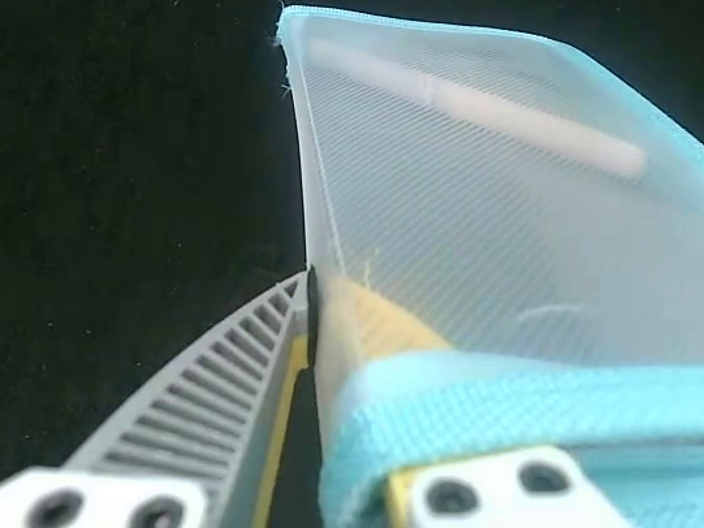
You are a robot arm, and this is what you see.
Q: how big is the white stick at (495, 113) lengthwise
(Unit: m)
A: Looks like 0.15 metres.
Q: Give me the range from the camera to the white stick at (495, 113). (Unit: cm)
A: Somewhere near 26 centimetres.
